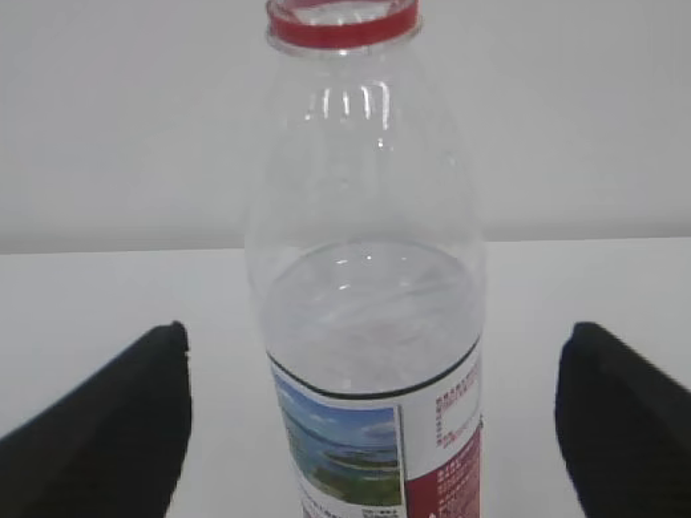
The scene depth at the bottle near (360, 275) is 0.15m.
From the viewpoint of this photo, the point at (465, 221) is 0.41m away.
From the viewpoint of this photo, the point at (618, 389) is 0.09m away.
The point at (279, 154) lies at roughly 0.40m from the camera.
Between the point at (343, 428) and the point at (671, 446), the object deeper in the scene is the point at (343, 428).
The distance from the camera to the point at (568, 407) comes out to 0.11m.
